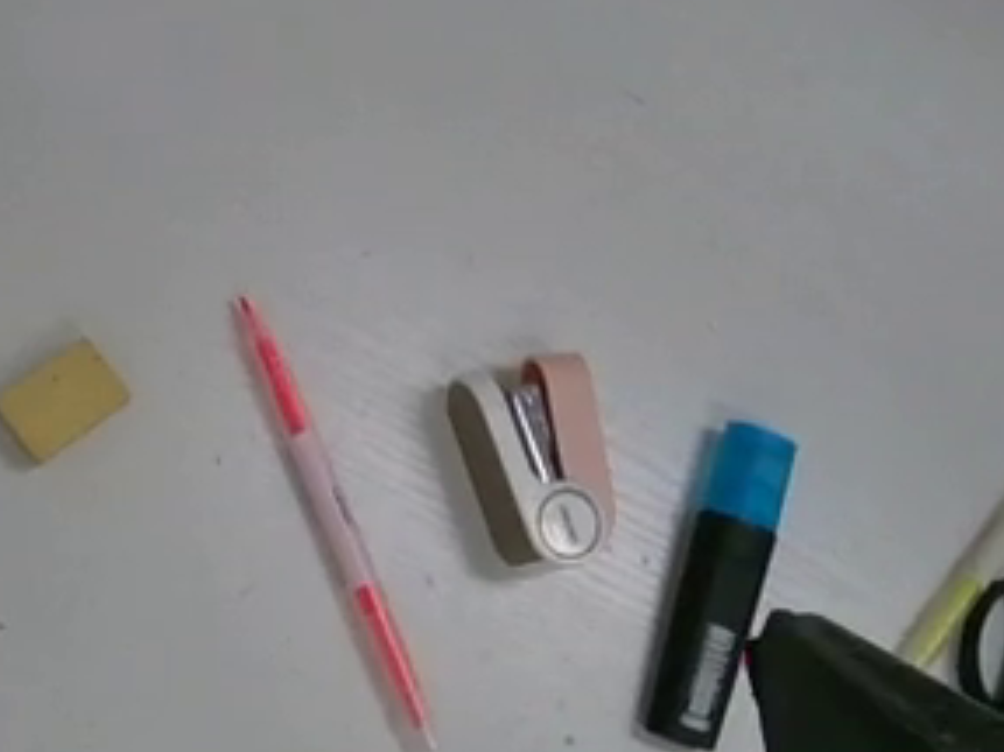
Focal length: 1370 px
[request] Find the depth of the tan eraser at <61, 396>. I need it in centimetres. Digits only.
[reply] 38
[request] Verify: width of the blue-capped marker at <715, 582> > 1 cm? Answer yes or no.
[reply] yes
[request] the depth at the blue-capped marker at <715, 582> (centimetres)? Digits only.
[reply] 43
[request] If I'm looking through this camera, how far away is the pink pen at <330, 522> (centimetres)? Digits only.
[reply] 41
